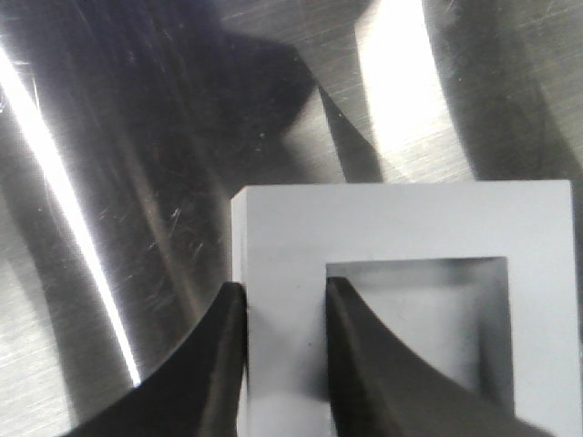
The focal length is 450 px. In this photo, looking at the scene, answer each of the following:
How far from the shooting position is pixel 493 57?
0.207 m

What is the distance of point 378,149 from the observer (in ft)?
0.651

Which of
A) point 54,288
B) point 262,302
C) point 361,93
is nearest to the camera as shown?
point 262,302

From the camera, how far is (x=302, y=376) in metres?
0.109

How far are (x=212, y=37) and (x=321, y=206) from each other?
11.4 cm

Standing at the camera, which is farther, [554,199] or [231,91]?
[231,91]

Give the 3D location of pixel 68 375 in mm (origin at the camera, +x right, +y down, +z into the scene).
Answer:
(-84, 70, 180)

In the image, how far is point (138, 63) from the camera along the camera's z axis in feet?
0.614

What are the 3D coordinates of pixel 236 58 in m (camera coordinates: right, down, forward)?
(-0.019, -0.062, 0.199)

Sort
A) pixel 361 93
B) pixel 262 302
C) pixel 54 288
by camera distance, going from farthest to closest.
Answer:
pixel 361 93 > pixel 54 288 > pixel 262 302

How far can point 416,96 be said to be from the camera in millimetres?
199

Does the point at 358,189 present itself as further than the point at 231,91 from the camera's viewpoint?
No

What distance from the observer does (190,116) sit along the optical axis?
0.195m

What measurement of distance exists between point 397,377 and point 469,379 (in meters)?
0.065

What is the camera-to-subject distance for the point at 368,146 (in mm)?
198

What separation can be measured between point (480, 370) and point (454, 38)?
0.144 metres

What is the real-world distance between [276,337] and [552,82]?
185 millimetres

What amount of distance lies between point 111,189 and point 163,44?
0.064 m

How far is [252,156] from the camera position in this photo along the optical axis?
200mm

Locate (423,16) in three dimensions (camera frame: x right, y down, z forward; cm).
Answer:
(6.3, -8.1, 20.1)

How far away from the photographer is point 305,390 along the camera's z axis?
0.357 feet

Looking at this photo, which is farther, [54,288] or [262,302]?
[54,288]
